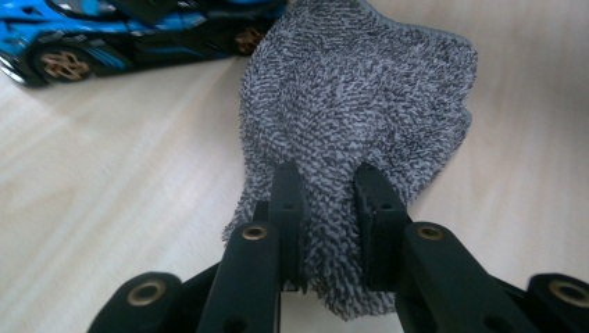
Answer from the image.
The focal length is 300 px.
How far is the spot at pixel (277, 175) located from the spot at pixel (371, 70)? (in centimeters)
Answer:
Approximately 6 cm
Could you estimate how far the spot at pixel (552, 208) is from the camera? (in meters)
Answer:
Approximately 0.17 m
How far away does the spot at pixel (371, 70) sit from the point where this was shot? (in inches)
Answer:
Approximately 5 in
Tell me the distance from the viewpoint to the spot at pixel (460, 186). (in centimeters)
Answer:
Approximately 16 cm
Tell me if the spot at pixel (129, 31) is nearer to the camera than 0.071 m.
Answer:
Nope
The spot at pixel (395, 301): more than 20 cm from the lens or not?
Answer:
Nope
